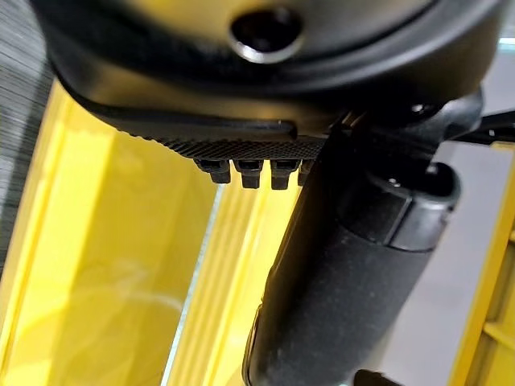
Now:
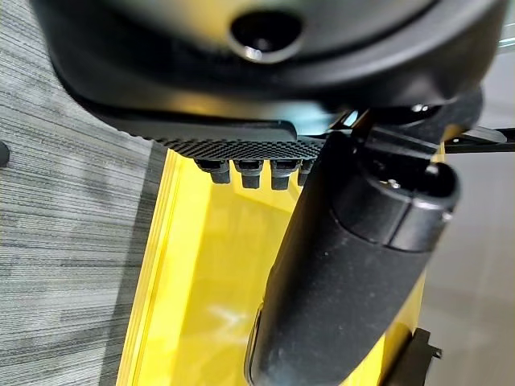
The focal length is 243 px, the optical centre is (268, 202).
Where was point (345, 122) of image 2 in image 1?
on the gripper
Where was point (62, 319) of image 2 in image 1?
out of view
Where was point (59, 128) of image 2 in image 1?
out of view
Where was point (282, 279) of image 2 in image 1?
on the gripper
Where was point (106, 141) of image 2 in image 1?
out of view
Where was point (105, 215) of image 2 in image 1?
out of view
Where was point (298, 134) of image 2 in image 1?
on the gripper
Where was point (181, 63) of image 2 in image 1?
on the gripper
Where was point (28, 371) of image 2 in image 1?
out of view
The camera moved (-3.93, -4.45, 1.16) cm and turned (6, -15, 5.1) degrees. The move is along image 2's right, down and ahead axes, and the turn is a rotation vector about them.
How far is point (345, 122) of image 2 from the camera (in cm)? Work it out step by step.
Same point in image 1: it moves with the camera, so can't triangulate
Estimated depth ≈ 6.2 cm
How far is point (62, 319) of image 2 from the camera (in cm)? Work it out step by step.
Same point in image 1: out of view, so can't triangulate
Estimated depth ≈ 52.1 cm
